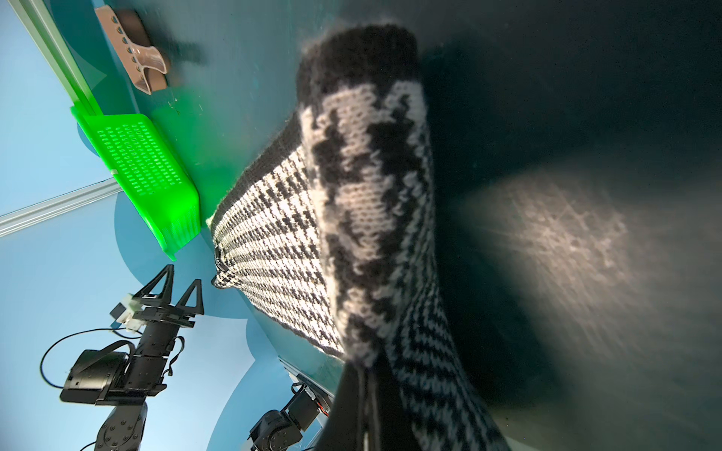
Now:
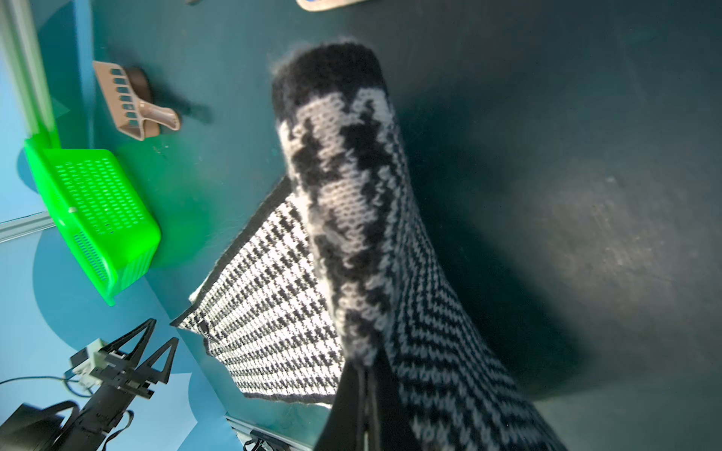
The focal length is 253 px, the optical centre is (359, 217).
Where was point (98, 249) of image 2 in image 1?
[141, 209]
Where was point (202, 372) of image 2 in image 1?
[256, 320]
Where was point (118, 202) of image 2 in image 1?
[155, 164]
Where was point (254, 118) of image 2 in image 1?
[230, 40]
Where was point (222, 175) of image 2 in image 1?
[221, 124]
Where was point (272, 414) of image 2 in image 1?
[309, 365]
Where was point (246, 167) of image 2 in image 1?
[237, 109]
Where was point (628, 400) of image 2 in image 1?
out of view
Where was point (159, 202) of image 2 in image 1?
[188, 163]
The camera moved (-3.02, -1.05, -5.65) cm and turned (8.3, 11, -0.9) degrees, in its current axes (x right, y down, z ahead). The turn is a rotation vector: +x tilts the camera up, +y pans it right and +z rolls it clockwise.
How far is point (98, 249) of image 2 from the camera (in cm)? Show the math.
In image 1: (141, 209)
Lens distortion: small
With the camera's turn undone = (141, 209) rotated by (-8.3, -11, 0.9) degrees = (36, 244)
Parallax in x = 36 − 98 = -62 px
Pixels from centre = 36 − 359 = -323 px
Depth = (focal length × move right − pixels from centre × move ahead) / parallax = (253 × (-3.02) − (-323) × (-5.65)) / (-62) = (-764.06 − 1824.95) / (-62) = -2589.01 / (-62) = 41.8 cm
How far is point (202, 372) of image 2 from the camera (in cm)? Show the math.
In image 1: (256, 320)
Lens distortion: small, but non-square pixels can throw off triangulation
Depth by eye ≈ 80.1 cm
